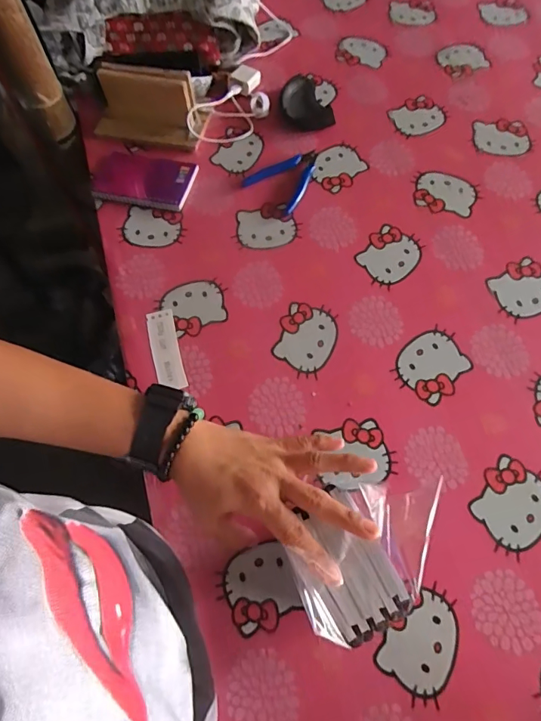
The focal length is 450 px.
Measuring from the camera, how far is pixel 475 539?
0.442 metres

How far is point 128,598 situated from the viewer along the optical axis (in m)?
0.265

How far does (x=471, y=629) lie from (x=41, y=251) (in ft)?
5.656

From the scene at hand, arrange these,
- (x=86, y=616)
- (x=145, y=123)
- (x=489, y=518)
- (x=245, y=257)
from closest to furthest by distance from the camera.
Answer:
(x=86, y=616)
(x=489, y=518)
(x=245, y=257)
(x=145, y=123)

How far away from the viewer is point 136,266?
585 millimetres

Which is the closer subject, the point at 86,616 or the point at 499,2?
the point at 86,616

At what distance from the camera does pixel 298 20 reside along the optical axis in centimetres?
79.1

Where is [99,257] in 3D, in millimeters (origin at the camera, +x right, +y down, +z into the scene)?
(-600, -362, 1577)

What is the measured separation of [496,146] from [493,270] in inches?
8.54

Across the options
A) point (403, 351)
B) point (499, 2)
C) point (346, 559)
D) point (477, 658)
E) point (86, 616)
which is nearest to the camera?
point (86, 616)

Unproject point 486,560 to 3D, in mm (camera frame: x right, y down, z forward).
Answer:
(208, 192, 432)

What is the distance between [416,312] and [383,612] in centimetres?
34.3

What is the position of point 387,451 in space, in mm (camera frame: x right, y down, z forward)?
(124, 96, 477)

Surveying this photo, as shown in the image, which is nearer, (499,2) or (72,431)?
(72,431)

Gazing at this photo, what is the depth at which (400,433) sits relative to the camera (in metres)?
0.482

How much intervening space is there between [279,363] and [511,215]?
14.52 inches

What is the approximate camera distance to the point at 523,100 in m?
0.676

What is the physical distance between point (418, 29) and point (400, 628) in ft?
2.907

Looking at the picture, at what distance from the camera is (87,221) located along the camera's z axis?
1.596 meters

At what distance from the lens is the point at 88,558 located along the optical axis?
0.245 m

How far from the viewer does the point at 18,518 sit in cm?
22.0

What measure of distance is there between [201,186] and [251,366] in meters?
0.289
